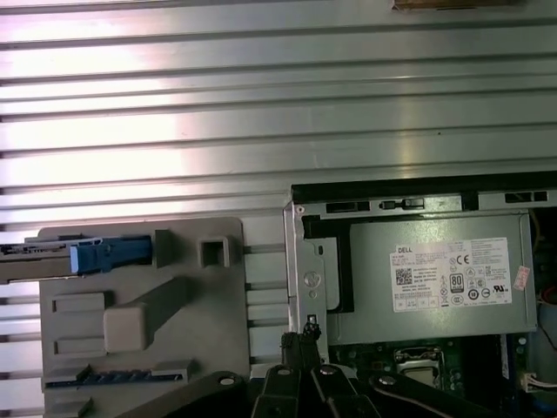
[request] Depth to the power supply at x=435, y=279, please. (Unit: millimetres) Roughly is fine. Format: JSON
[reply] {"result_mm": 218}
[request] From the camera, how far is the spot at x=148, y=368? (Unit: millimetres) Roughly is fine. Format: JSON
[reply] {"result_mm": 359}
[request] How far do you reckon the holder at x=218, y=349 is from the power supply at x=435, y=279? (Unit: millimetres) Roughly is fine. Format: JSON
[reply] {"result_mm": 241}
[request] The spot at x=408, y=317 is it farther from camera than the spot at x=89, y=298? Format: JSON
[reply] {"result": false}
[request] Where along the depth axis is the spot at x=74, y=178, counting from the camera? (Unit: millimetres) Roughly is fine. Format: JSON
[reply] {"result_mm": 374}
[request] closer one? the spot at x=340, y=54 / the spot at x=489, y=178
Format: JSON
[reply] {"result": "spot at x=489, y=178"}
